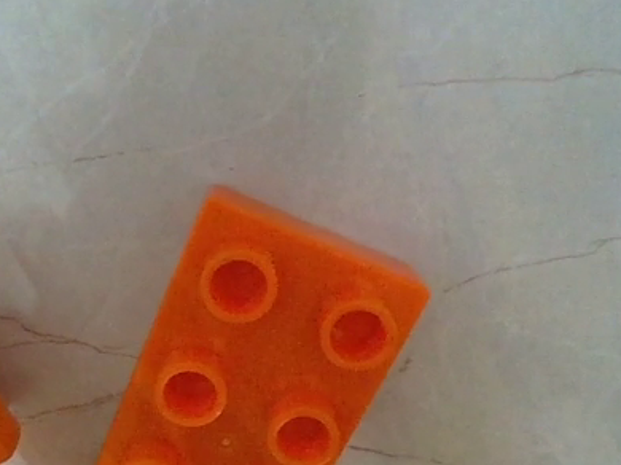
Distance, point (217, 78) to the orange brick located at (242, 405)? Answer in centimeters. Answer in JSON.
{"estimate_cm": 4.3}
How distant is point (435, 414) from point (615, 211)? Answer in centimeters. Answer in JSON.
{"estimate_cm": 3.8}
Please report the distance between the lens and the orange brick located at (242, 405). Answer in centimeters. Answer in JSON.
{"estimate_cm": 8.1}
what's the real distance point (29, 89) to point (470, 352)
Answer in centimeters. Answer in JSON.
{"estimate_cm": 7.3}
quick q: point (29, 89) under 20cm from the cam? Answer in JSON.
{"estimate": true}
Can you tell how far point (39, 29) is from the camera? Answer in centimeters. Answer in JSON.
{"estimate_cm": 7.9}
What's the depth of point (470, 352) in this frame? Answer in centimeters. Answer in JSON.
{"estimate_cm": 9.5}
